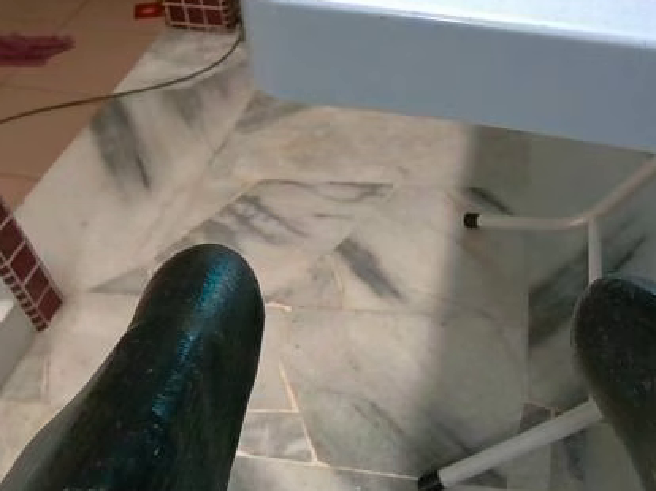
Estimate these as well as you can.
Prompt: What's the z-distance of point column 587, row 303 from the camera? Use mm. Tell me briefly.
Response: It's roughly 101mm from the lens.

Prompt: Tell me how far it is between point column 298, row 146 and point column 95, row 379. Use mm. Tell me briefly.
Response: It's about 1231mm.

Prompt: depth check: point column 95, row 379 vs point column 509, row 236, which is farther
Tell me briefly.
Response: Looks like point column 509, row 236.

